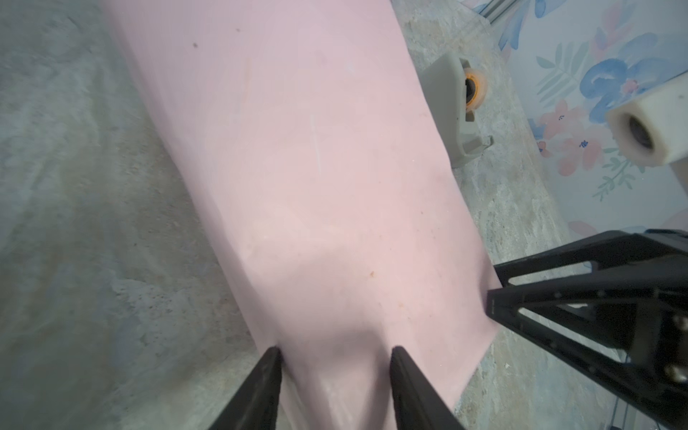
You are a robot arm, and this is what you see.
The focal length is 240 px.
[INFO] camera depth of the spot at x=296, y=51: 106 millimetres
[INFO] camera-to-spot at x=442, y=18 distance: 403 millimetres
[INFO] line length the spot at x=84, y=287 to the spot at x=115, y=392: 48 millimetres
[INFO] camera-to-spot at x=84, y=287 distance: 113 millimetres
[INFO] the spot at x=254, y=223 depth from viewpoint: 81 millimetres
